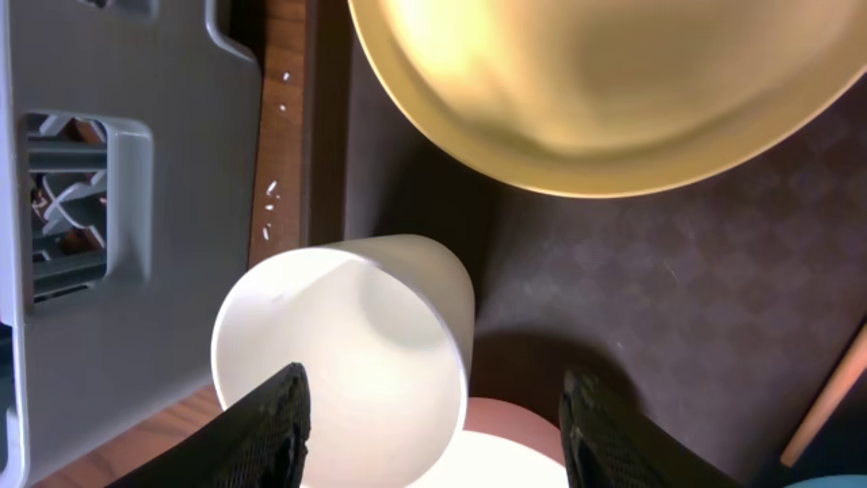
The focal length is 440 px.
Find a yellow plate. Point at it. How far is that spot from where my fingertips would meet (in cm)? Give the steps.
Where the fingertips would meet: at (428, 403), depth ≈ 9.5 cm
Yellow plate: at (598, 99), depth ≈ 16.7 cm
Forward = object depth − fingertip depth = 16.7 − 9.5 = 7.2 cm
Right of the fingertips ≈ 6.4 cm
Down from the fingertips ≈ -8.9 cm
Total distance = √(forward² + right² + down²) = √(7.2² + 6.4² + (-8.9)²) = 13.1 cm
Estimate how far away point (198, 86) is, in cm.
17.0
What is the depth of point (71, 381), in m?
0.15
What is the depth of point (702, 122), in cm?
15.7
